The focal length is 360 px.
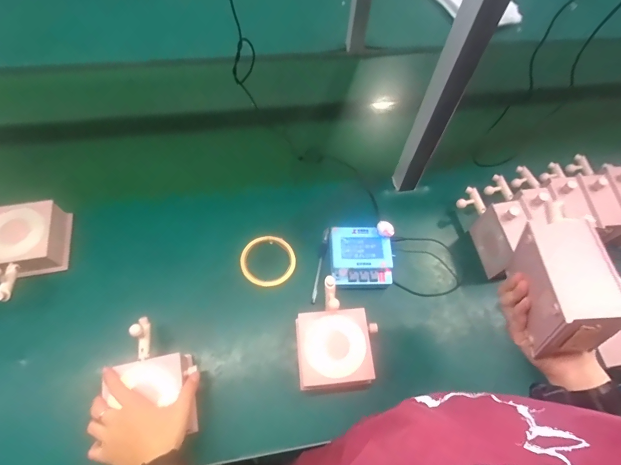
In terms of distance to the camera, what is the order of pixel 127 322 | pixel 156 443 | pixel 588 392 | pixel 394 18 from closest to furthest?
pixel 588 392 < pixel 156 443 < pixel 127 322 < pixel 394 18

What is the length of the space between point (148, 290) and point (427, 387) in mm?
525

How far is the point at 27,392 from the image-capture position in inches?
22.08

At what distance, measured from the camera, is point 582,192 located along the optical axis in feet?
1.950

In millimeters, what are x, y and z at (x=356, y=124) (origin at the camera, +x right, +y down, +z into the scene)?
(113, -261, 865)

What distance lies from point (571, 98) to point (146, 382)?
1124 millimetres

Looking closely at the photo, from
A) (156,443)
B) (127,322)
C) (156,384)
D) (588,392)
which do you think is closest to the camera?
(588,392)

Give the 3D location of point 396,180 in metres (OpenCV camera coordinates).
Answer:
(0.171, -0.103, 0.703)

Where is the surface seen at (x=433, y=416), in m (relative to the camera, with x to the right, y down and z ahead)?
(0.108, 0.161, 0.310)

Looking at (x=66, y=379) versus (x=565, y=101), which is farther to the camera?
(x=565, y=101)

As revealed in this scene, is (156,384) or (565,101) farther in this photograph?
(565,101)

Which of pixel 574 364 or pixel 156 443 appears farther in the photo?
pixel 156 443

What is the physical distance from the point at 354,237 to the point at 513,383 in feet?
1.115

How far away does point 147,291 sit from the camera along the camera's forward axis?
68.1cm

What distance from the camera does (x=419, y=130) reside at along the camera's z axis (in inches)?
23.50

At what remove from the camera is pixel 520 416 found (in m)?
0.280

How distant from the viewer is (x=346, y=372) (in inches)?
20.01

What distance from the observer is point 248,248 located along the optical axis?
630mm

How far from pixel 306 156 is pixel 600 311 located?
55.8 cm

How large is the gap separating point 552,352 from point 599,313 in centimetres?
10.2

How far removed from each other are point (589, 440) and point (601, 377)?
0.183m

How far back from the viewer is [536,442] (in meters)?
0.243

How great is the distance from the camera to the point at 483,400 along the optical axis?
321mm
